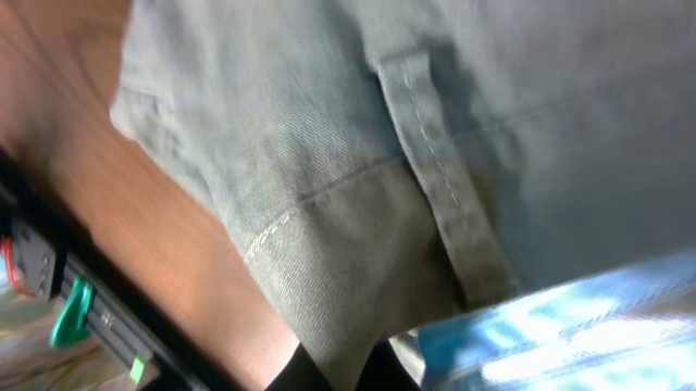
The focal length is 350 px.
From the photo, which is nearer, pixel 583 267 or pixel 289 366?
pixel 289 366

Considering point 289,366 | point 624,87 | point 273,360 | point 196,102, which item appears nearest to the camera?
point 289,366

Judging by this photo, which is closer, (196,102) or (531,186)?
(531,186)

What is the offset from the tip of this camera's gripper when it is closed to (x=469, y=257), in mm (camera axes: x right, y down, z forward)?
(54, -7, 56)

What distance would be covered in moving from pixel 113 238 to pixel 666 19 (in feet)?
1.28

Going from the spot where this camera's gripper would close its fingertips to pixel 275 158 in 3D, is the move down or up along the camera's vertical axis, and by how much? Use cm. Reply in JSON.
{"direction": "up", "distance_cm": 5.1}

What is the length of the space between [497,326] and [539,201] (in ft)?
0.19

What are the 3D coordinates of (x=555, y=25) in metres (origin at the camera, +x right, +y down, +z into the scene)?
(0.086, -0.069, 0.142)

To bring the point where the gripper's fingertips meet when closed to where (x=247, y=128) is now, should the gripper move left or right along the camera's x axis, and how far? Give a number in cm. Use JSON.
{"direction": "left", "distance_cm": 4.8}

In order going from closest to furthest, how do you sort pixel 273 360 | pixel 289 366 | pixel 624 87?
pixel 289 366 < pixel 624 87 < pixel 273 360

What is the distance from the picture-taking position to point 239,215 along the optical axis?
6.15 inches

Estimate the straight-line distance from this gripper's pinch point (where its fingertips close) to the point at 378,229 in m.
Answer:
0.05

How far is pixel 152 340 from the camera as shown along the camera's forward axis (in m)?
0.29

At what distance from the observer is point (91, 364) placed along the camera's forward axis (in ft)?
4.37

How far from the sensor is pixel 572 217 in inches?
5.95

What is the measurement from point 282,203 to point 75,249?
11.67 inches

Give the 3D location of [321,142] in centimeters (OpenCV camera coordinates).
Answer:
(-1.0, -2.2, 15.2)

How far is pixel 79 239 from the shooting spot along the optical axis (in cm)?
33.8

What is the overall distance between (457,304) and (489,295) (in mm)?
14

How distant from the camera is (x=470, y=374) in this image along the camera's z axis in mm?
152

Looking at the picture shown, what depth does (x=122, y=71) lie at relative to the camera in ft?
0.86

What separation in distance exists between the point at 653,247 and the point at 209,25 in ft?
0.82

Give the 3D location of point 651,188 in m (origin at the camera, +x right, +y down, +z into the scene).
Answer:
(0.123, -0.002, 0.140)

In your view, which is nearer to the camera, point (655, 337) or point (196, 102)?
point (655, 337)

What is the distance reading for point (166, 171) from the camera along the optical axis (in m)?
0.26

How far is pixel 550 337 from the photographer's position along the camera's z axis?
0.15 meters
